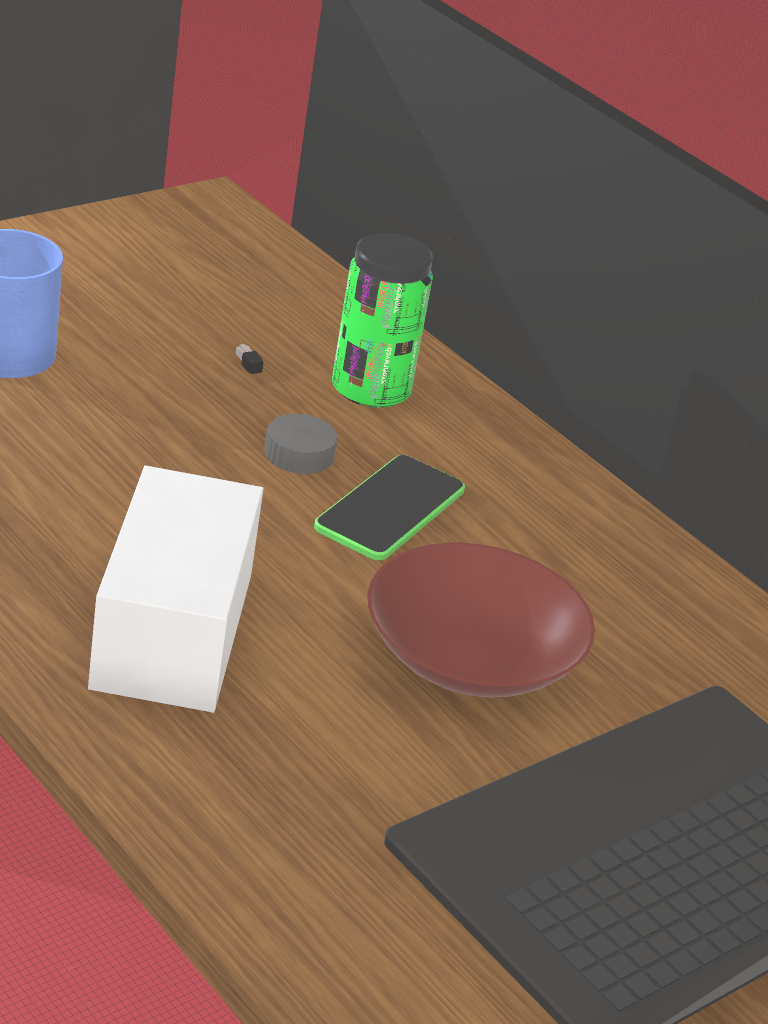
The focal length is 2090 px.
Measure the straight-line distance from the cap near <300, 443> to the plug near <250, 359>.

Straight line: 0.5 ft.

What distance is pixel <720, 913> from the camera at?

Pixel <720, 913> sits about 4.5 ft away.

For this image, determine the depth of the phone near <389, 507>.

Maybe 5.6 ft.

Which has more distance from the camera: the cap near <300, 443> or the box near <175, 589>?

The farther one is the cap.

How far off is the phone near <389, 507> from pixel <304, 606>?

Around 0.5 ft.

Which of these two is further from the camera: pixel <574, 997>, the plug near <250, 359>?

The plug near <250, 359> sits farther back.

